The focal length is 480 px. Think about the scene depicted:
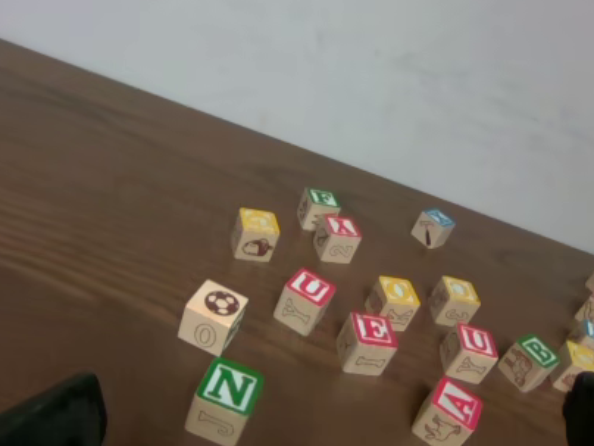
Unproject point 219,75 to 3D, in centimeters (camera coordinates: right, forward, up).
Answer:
(-9.2, 58.9, 17.8)

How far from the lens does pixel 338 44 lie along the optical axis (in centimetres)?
55.6

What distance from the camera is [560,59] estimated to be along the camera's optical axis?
0.54m

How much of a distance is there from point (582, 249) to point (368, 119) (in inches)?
14.41

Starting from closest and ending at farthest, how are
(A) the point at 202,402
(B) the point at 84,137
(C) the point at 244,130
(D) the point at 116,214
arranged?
(A) the point at 202,402 → (D) the point at 116,214 → (B) the point at 84,137 → (C) the point at 244,130

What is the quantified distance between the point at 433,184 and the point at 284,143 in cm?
20.4

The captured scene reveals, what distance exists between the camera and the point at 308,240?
0.45 metres

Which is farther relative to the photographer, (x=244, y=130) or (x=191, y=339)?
(x=244, y=130)

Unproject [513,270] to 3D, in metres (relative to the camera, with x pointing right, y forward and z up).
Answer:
(0.251, 0.533, -0.054)

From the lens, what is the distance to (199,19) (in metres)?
0.56

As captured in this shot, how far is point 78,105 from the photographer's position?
52.0 centimetres

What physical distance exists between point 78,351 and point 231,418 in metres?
0.10

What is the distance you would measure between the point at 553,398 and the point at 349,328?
191 mm

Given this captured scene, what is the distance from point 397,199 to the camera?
1.918ft

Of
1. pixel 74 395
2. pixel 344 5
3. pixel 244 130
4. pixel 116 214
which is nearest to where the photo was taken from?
pixel 74 395

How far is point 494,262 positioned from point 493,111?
18.8 cm

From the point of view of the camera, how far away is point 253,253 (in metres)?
0.39

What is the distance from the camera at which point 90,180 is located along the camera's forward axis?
41.8 centimetres

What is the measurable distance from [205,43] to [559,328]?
1.644ft

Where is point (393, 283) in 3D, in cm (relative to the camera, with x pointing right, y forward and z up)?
(7.7, 37.8, -4.8)

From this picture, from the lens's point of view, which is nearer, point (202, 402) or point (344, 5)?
point (202, 402)

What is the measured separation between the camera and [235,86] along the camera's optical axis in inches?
23.33

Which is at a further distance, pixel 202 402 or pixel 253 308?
pixel 253 308
